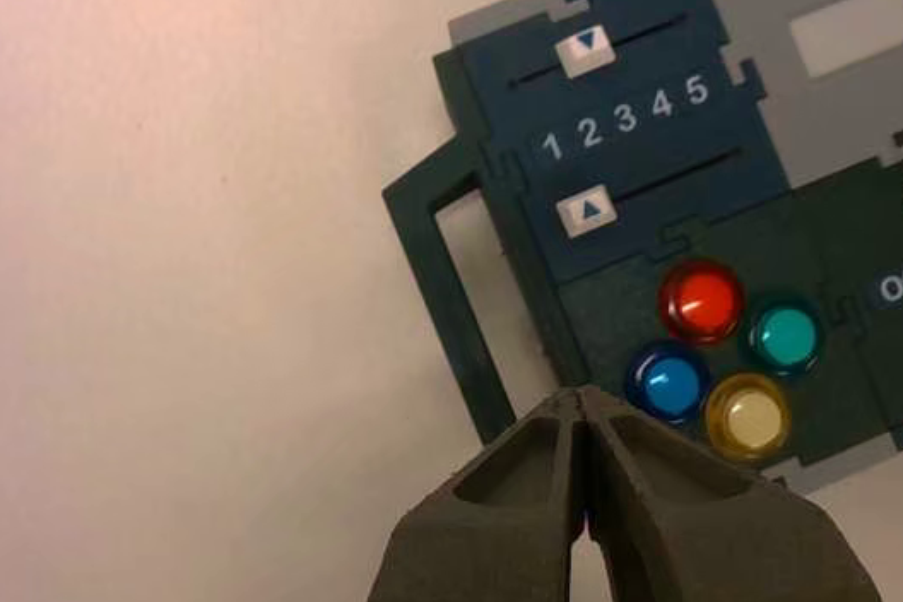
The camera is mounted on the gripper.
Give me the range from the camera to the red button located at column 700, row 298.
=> 0.273 m
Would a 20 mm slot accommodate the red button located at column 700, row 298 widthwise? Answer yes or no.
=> no
